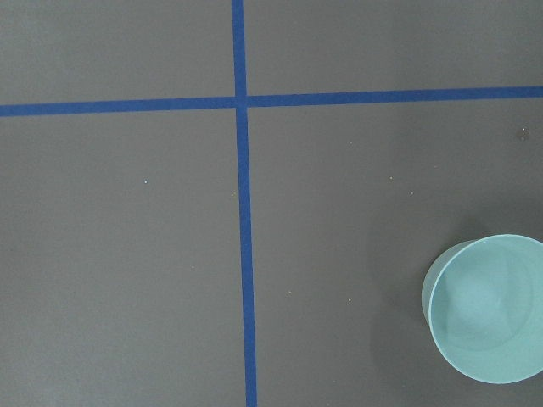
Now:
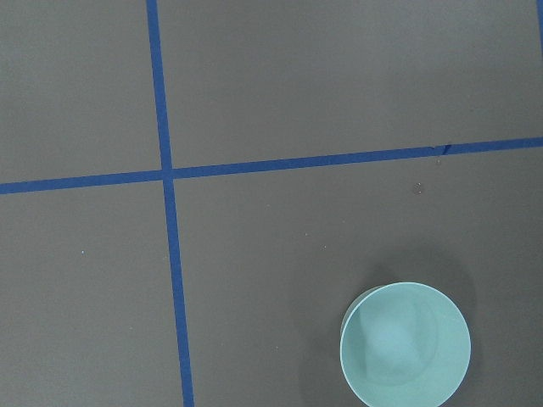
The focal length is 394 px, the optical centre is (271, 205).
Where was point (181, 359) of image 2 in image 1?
[245, 304]
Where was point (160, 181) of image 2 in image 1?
[233, 109]
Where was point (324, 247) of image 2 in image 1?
[410, 193]
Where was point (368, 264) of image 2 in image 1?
[459, 215]
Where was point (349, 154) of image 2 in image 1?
[447, 90]
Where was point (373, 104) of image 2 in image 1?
[479, 33]
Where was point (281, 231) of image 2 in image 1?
[363, 173]
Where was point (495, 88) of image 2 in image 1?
out of view
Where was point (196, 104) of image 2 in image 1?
[277, 24]
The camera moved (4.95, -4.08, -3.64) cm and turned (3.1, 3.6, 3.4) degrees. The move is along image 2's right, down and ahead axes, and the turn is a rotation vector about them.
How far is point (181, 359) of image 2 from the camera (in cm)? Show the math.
In image 1: (245, 304)
Lens distortion: small
Without the rotation = (245, 304) rotated by (-3.1, -3.6, -3.4) degrees = (226, 330)
Shift in x = 226 - 181 = 45 px
Pixels from centre = 226 - 271 = -45 px
Depth = (focal length * move right - pixels from centre * move ahead) / shift = (394 * 4.95 - (-45) * (-3.64)) / 45 = (1950.3 - 163.8) / 45 = 1786.5 / 45 = 39.7 cm
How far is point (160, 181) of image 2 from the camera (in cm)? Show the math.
In image 1: (233, 109)
Lens distortion: small
Without the rotation = (233, 109) rotated by (-3.1, -3.6, -3.4) degrees = (203, 134)
Shift in y = 134 - 181 = -47 px
Pixels from centre = 134 - 205 = -71 px
Depth = (focal length * move down - pixels from centre * move ahead) / shift = (394 * (-4.08) - (-71) * (-3.64)) / (-47) = (-1607.52 - 258.44) / (-47) = -1865.96 / (-47) = 39.7 cm
